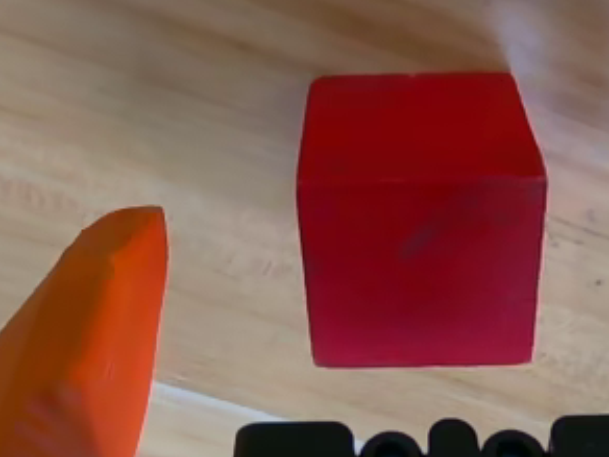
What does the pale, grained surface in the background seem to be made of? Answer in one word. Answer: Wood
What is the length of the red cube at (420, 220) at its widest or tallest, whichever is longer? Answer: 0.055 metres
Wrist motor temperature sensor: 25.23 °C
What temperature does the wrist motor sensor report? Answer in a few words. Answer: 25.23 °C
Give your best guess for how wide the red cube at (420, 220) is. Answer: 0.039 metres
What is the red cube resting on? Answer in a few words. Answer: A light wooden surface
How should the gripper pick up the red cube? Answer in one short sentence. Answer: Center the gripper over the cube and close it gently on two opposite flat sides.
